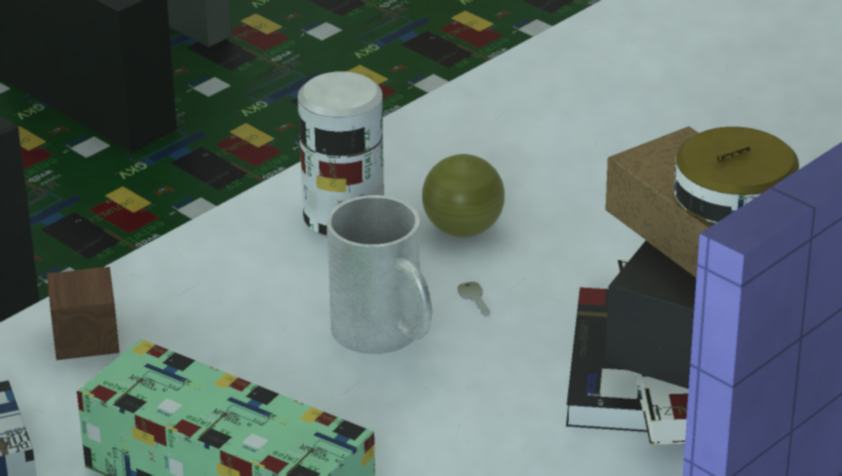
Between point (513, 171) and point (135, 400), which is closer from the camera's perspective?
point (135, 400)

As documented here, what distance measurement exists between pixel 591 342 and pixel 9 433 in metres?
0.429

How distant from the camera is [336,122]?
1838 millimetres

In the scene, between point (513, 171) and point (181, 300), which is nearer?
point (181, 300)

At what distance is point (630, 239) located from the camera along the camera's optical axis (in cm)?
190.2

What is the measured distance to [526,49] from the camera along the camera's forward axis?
2.156 meters

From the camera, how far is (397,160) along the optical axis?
6.569 ft

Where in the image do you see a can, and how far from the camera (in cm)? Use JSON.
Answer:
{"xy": [339, 143], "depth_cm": 184.8}

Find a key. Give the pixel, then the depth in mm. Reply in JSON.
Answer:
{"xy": [474, 295], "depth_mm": 1835}

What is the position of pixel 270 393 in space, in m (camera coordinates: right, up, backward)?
(-0.103, -0.107, -1.627)

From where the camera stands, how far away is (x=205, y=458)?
1.590 meters

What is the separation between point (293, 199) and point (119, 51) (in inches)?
69.90

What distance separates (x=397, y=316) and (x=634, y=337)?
193 millimetres

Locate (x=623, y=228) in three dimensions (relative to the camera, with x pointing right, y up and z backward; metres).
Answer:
(0.163, 0.008, -1.915)

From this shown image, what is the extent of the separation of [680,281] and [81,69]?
2252mm

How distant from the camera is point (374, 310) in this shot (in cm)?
175.6

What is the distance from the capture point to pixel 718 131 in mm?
1669

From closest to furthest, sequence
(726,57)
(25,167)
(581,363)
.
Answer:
1. (581,363)
2. (726,57)
3. (25,167)

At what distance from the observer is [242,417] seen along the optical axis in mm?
1605
